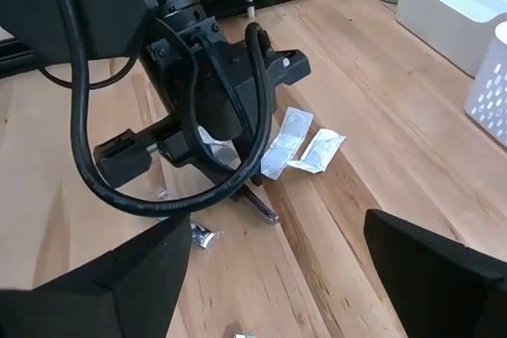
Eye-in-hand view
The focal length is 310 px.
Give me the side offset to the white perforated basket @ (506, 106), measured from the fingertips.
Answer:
right 0.212m
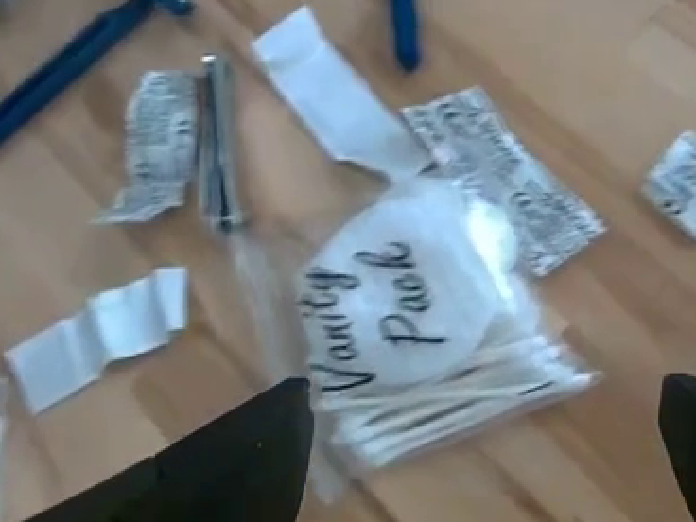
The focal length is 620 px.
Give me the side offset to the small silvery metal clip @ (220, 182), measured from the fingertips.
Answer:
left 0.096m
